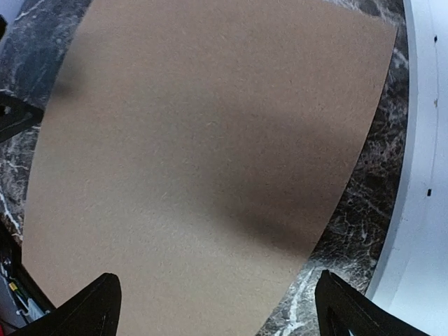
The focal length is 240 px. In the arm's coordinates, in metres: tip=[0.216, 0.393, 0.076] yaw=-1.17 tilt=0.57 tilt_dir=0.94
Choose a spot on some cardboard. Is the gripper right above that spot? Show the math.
Cardboard: at (206, 125)
Where the gripper would land: (248, 250)
Offset right in the picture ≈ -0.029 m
Offset up in the picture ≈ 0.084 m
Picture right, in the arm's axes = (cos(yaw), sin(yaw)) = (cos(-1.17), sin(-1.17)) = (0.390, -0.921)
Picture up, in the arm's axes = (-sin(yaw), cos(yaw)) = (0.921, 0.390)
Move = offset right × picture right + offset up × picture up = -0.029 × (0.390, -0.921) + 0.084 × (0.921, 0.390) = (0.066, 0.059) m
New position = tip + move = (0.216, 0.393) + (0.066, 0.059) = (0.282, 0.452) m
Distance to move = √(0.066² + 0.059²) = 0.089 m
Lined up (within 0.02 m)? 0.089 ≥ 0.02, so no
